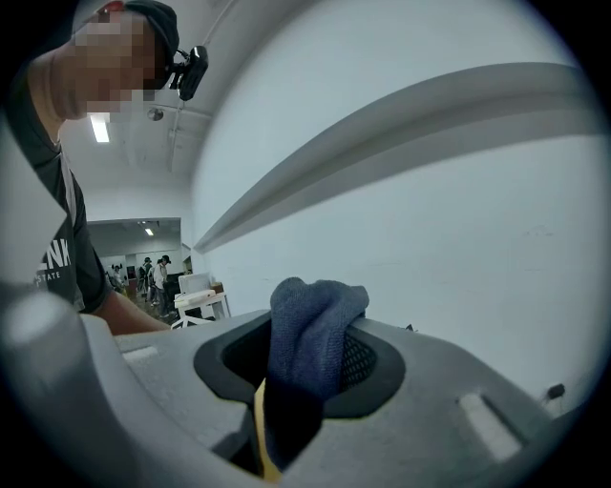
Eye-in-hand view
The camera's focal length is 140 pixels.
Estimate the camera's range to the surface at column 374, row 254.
46.5 cm
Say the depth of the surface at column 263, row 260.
93.3 cm
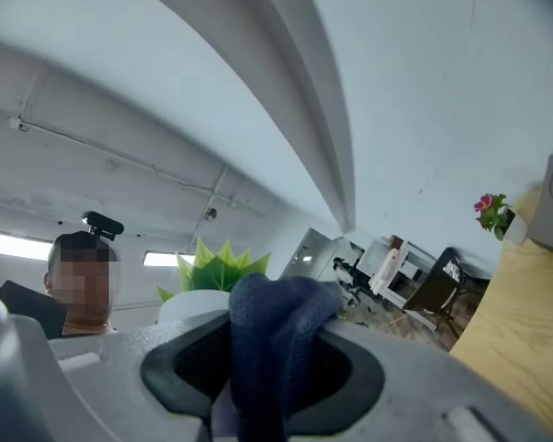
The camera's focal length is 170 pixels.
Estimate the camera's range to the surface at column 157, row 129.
138.8 cm
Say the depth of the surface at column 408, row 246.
144.6 cm
